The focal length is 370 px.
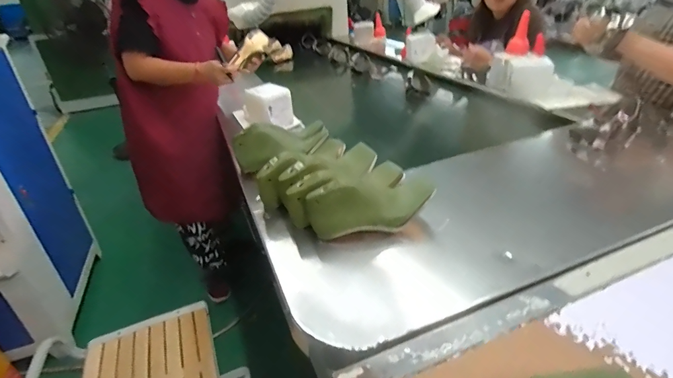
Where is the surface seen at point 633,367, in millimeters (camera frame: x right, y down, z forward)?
(341, 205, 428)

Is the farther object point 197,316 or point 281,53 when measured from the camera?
point 281,53

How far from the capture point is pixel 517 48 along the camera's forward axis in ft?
4.229

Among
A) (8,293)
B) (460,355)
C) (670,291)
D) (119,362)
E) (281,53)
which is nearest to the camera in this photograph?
(460,355)

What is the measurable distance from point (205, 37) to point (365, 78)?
0.854 meters

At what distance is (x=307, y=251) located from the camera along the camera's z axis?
701 millimetres

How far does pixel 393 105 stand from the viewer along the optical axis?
199.1cm

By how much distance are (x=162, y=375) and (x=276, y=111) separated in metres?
0.756

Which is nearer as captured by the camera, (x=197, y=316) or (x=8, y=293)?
(x=197, y=316)

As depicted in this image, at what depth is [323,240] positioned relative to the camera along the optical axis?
676 millimetres

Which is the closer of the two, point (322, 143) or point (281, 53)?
point (322, 143)

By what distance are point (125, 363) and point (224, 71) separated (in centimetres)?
85.4

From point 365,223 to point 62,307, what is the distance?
135.6cm

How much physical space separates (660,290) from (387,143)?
167.4 centimetres

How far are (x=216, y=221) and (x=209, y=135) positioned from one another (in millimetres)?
464

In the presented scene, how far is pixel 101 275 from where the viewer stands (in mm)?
1575

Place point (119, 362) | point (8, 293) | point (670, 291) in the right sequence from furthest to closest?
point (8, 293), point (119, 362), point (670, 291)

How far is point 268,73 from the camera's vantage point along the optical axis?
7.488 ft

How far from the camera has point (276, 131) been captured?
925 mm

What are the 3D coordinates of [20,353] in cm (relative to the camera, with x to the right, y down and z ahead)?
(-105.9, 55.1, 124.9)

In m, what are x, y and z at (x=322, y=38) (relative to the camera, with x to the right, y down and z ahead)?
(-0.098, -1.033, 2.558)

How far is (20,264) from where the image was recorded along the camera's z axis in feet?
4.026

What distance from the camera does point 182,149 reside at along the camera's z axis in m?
1.244
